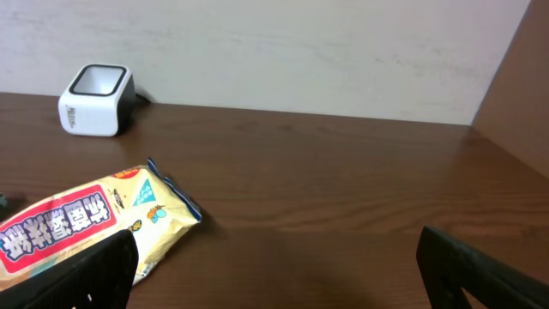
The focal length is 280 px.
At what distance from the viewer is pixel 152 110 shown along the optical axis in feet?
1.876

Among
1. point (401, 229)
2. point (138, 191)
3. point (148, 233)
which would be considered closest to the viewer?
point (148, 233)

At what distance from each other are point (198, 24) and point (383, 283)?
1.706 ft

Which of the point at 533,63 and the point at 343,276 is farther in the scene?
the point at 533,63

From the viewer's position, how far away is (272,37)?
552 millimetres

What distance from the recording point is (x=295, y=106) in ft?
2.072

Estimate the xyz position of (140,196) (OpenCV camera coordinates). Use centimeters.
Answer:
(-12.8, 4.3, 27.0)

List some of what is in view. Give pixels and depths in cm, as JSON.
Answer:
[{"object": "chip bag", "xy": [86, 224], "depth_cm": 24.3}, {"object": "scanner", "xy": [95, 101], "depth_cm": 43.5}]

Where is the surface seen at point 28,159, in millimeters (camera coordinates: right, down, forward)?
(-344, 9, 390)

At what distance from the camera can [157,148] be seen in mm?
450

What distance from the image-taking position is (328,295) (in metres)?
0.264

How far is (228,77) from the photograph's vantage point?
58.7cm

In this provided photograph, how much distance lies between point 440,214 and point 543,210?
0.180m

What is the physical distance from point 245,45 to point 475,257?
55.3 centimetres

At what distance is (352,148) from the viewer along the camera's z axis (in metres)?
0.522

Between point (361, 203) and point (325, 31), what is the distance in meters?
0.356

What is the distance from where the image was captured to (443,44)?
1.921ft

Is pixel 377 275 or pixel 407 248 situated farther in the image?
pixel 407 248
